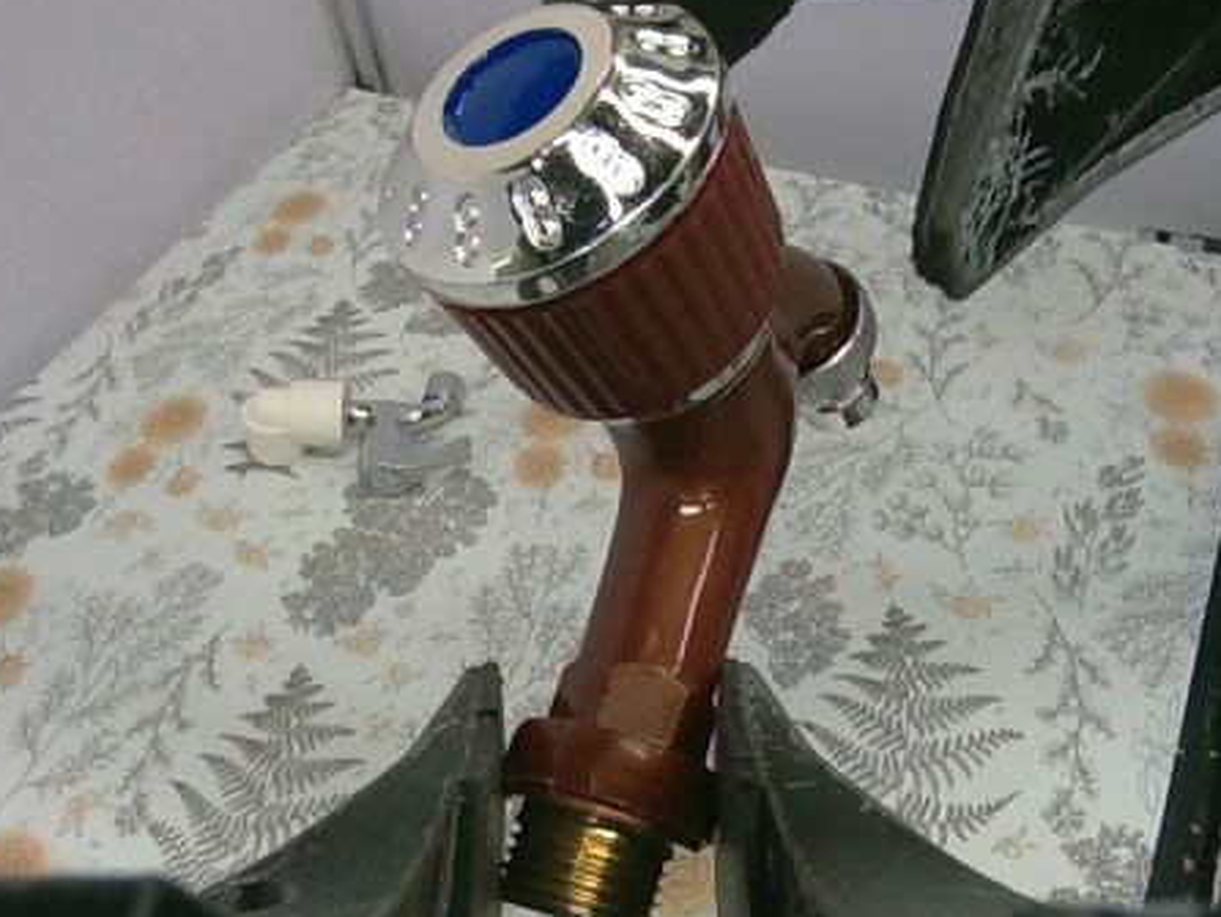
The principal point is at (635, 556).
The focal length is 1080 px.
- Express the location of the small white fitting relative to the camera as a 3D vector in cm, with the axes being x right, y down, z forward.
= (-19.6, -7.8, 60.1)
- pos of the copper-toned faucet relative to cam, x right, y down, z forward, in cm
= (-0.5, -3.2, 9.8)
